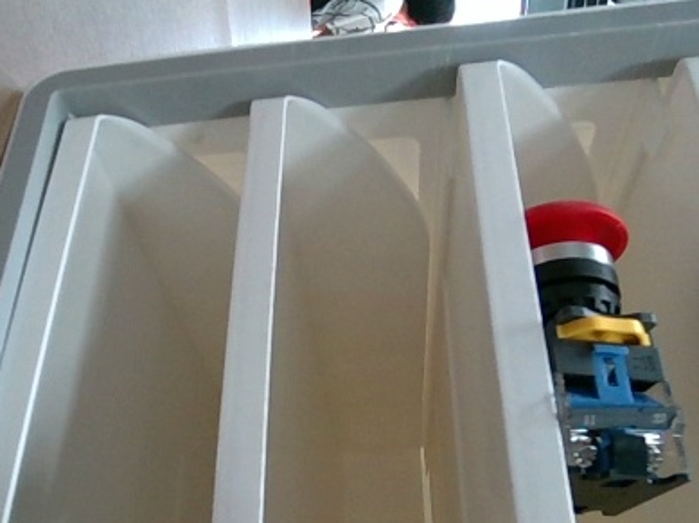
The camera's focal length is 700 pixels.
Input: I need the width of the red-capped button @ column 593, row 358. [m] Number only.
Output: 0.027
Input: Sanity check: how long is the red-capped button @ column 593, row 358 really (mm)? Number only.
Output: 80
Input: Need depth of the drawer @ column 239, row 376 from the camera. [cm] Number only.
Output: 17.6
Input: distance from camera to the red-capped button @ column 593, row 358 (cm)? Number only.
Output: 16.6
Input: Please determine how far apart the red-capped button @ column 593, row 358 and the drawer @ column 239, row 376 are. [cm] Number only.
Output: 8.6
